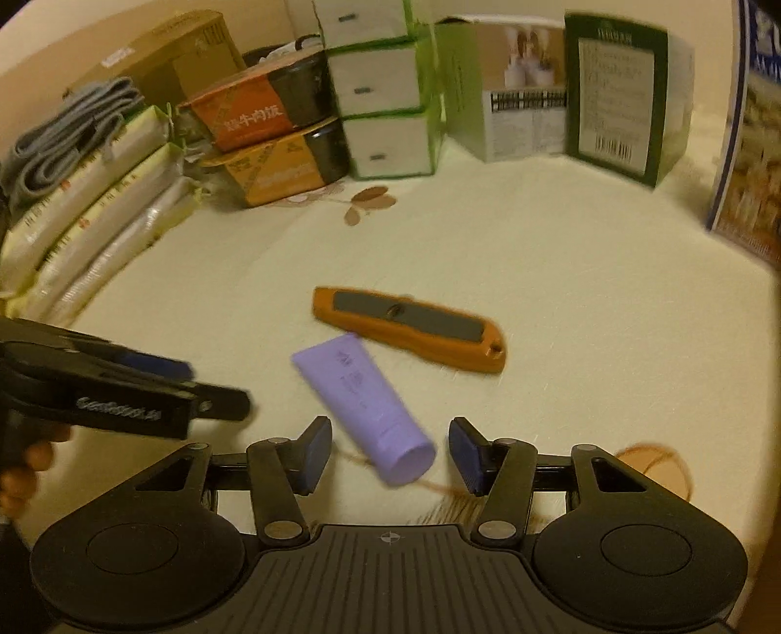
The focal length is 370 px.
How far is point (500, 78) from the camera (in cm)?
32.1
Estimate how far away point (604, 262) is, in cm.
25.2
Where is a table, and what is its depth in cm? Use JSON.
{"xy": [561, 303], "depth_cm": 23.1}
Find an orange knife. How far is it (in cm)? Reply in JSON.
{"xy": [410, 329], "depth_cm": 21.3}
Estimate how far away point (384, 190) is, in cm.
38.4
